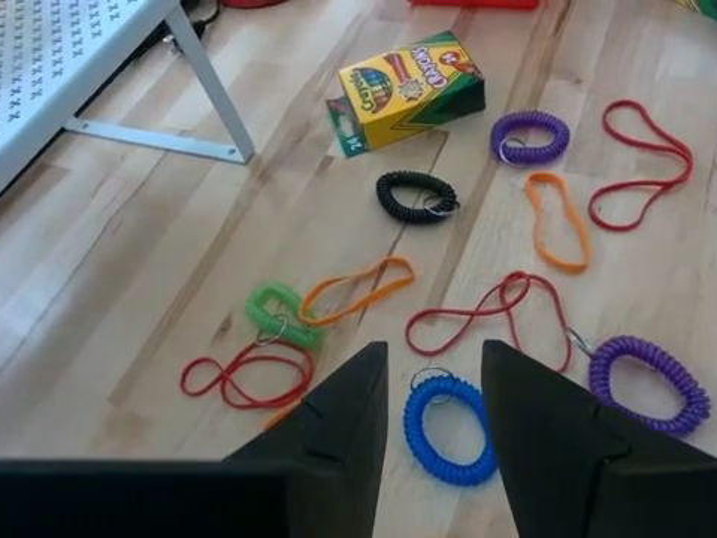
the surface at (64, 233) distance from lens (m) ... 0.401
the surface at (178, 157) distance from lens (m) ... 0.419
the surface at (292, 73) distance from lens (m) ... 0.446
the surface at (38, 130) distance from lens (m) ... 0.244
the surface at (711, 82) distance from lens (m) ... 0.328
